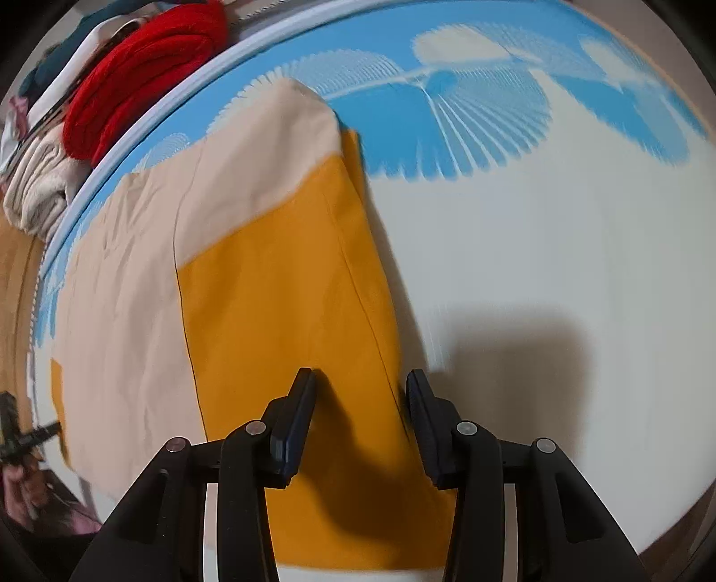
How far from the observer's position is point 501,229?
147 millimetres

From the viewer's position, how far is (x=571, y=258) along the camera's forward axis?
0.434 feet

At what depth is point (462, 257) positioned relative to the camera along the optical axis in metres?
0.150

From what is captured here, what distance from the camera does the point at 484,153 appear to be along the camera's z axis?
0.523 feet

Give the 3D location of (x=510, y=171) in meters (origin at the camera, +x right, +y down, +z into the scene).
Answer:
(0.103, -0.090, 0.153)

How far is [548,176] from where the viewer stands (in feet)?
0.477

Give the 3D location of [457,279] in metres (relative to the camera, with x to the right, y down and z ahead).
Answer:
(0.054, -0.014, 0.148)

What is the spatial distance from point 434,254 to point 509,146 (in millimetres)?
108

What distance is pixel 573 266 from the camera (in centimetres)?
13.1

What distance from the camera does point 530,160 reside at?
0.494 ft

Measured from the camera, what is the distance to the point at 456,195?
158mm

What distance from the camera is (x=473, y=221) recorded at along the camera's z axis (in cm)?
15.2

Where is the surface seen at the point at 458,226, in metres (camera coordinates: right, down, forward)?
(0.059, -0.046, 0.154)
